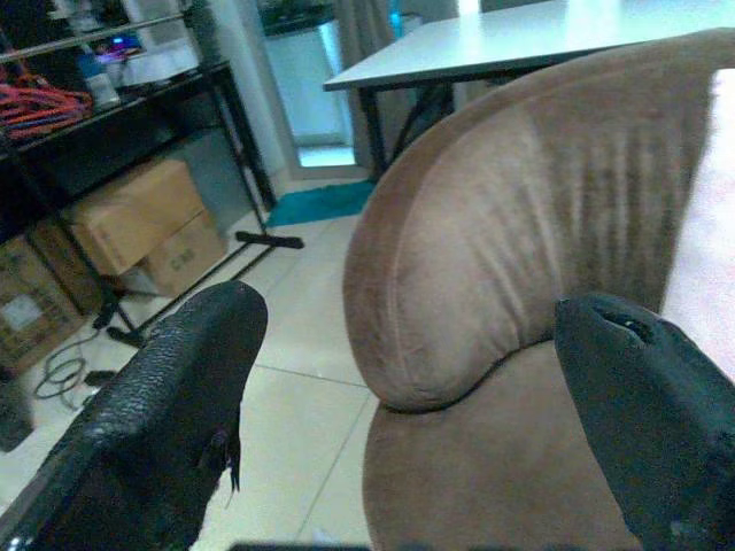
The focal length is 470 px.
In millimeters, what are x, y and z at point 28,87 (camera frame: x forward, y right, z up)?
(1127, -833, 452)

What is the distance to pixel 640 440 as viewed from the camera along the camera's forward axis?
70mm

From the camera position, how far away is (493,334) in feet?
2.120

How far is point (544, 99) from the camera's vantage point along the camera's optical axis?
63.2cm

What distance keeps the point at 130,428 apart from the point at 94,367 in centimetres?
167.4

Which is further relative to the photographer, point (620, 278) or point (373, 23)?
point (373, 23)

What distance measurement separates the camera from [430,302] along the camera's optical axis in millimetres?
575

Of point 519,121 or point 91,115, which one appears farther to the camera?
point 91,115

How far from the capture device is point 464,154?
614 millimetres

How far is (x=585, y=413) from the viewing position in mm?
85

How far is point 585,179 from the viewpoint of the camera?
0.611 m

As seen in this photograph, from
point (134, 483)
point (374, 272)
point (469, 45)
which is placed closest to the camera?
point (134, 483)

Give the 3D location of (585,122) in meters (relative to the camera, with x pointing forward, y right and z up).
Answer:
(0.609, 0.275, 0.199)

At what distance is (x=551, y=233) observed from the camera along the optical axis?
630 mm

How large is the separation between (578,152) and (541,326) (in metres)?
0.246

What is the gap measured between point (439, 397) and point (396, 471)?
0.107 metres

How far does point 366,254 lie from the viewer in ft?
1.893

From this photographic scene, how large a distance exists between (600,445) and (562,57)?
78.6 cm

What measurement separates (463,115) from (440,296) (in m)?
0.270

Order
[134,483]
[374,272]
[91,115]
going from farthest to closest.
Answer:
1. [91,115]
2. [374,272]
3. [134,483]

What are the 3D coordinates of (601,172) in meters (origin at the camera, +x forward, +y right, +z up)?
(0.605, 0.294, 0.132)

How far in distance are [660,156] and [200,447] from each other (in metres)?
0.663

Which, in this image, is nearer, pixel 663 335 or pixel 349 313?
pixel 663 335
